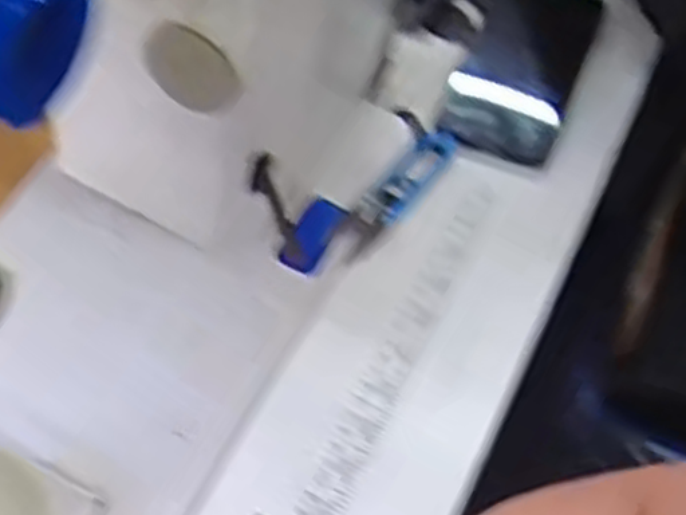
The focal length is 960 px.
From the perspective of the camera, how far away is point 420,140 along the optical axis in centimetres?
64.6

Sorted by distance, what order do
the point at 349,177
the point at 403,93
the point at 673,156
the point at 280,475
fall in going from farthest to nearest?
the point at 673,156, the point at 403,93, the point at 349,177, the point at 280,475

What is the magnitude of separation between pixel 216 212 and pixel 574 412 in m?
0.35

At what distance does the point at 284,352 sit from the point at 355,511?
3.86 inches

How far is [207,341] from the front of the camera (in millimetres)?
520

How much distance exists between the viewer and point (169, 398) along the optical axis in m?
0.50

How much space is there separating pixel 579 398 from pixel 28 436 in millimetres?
421

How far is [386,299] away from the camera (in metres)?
0.56

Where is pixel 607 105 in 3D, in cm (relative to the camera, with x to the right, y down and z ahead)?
(18.7, -10.7, 69.1)

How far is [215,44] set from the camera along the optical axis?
0.42 meters

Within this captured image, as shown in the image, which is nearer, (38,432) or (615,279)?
(38,432)

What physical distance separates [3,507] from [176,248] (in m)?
0.17

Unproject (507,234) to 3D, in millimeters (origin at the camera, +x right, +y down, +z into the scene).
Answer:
(105, -15, 619)

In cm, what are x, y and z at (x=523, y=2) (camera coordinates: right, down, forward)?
(14.7, -20.8, 80.0)

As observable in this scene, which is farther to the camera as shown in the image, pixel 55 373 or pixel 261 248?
pixel 261 248

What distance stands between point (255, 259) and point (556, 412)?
306 mm

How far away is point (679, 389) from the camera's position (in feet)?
2.34

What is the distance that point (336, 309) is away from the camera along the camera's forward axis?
546mm

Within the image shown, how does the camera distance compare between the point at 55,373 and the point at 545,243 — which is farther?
the point at 545,243

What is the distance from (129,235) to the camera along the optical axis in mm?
548

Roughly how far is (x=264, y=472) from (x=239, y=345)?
0.07m

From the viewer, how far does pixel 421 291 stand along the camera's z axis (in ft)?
1.86

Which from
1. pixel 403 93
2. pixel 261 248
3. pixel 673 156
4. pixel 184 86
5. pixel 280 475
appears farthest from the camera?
pixel 673 156
